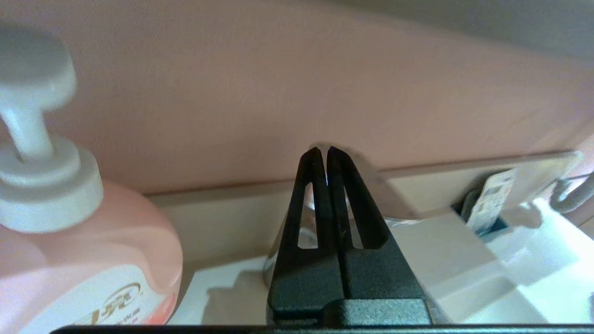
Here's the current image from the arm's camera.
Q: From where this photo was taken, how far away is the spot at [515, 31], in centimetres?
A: 26.4 centimetres
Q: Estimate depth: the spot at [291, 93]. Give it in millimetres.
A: 215 millimetres
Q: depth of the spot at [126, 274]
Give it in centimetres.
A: 15.4 centimetres
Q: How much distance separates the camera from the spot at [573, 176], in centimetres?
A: 57.7 centimetres
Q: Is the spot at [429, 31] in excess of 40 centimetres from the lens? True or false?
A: False
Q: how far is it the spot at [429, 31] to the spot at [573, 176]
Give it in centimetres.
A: 57.0 centimetres
